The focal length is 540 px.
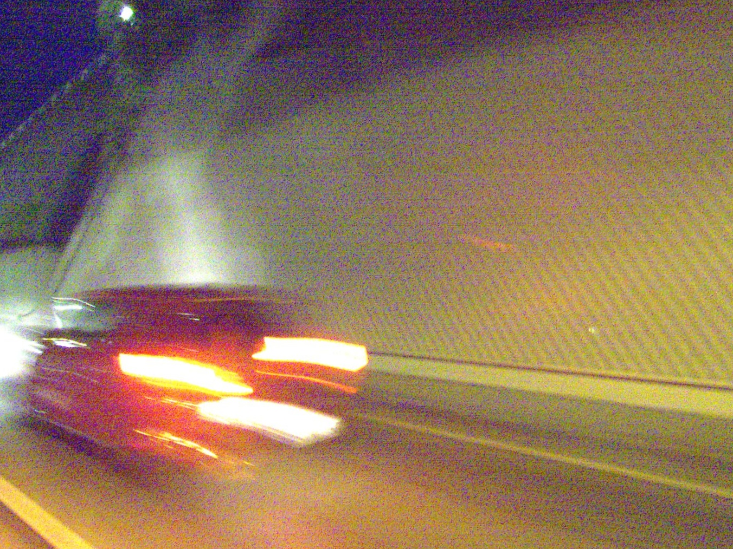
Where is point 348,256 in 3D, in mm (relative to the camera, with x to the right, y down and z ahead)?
(-251, -242, 7656)

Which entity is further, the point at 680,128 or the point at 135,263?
the point at 135,263

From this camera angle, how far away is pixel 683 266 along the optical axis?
196 inches

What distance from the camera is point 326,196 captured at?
26.1 feet

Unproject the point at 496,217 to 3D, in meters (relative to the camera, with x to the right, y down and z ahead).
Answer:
(1.46, -0.63, 6.11)

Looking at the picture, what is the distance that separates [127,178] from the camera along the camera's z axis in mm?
12203

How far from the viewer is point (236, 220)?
30.9ft

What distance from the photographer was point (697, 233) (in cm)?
489

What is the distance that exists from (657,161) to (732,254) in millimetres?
1042

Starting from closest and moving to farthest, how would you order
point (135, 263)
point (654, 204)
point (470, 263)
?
point (654, 204)
point (470, 263)
point (135, 263)

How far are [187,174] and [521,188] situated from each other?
22.7ft

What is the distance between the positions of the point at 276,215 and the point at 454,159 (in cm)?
331

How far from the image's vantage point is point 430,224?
676 cm

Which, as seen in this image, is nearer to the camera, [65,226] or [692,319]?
[692,319]

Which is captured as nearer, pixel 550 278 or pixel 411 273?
pixel 550 278

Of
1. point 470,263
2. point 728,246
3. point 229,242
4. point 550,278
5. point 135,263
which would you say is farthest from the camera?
point 135,263

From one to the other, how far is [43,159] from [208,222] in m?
13.3

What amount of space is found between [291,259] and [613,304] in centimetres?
481

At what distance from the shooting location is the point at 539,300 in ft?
19.1

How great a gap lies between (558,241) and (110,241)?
11.0 meters

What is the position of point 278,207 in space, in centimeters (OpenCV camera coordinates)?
(-140, -103, 859)

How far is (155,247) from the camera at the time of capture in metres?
11.4

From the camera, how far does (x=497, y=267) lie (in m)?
6.15
